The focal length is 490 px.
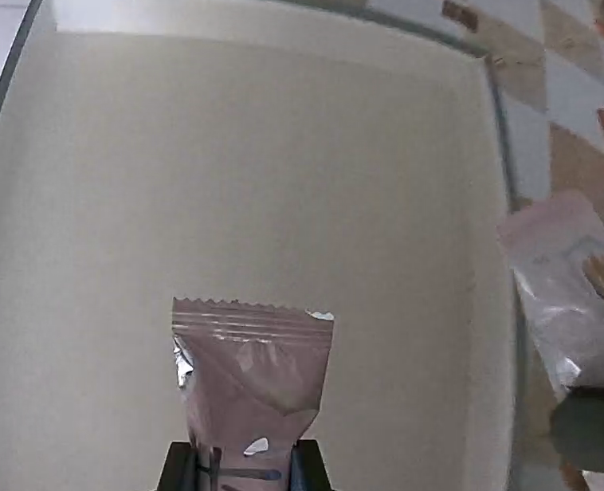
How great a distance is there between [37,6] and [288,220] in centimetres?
14.4

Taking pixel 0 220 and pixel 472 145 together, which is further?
pixel 472 145

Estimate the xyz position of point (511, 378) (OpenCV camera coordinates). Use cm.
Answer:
(8.4, 4.8, 17.5)

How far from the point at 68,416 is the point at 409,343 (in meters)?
0.138

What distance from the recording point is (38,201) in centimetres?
17.8

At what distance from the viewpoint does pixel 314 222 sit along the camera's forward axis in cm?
20.3

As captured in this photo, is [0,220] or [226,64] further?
[226,64]

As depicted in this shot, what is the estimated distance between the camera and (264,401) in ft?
0.367

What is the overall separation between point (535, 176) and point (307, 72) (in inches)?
5.31

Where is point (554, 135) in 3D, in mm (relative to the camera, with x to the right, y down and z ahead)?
(154, -72, 267)

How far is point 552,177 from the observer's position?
256 millimetres

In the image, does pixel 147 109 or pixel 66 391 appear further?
pixel 147 109

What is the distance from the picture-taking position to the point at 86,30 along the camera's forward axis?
0.677 ft

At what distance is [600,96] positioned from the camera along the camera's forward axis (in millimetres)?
295

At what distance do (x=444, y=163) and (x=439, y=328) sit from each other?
8.1 centimetres

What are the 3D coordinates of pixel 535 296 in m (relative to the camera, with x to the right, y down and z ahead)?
(0.051, 0.009, 0.097)

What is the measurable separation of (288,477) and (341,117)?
164mm

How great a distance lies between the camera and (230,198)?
0.198 m

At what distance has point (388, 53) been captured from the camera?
0.229 metres

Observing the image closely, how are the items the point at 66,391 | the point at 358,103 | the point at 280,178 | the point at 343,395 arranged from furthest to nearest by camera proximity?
the point at 358,103 > the point at 280,178 > the point at 343,395 > the point at 66,391

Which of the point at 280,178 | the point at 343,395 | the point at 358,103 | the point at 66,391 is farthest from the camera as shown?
the point at 358,103

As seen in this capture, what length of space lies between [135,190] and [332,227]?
0.269 feet

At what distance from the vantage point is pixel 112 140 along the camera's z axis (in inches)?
7.63
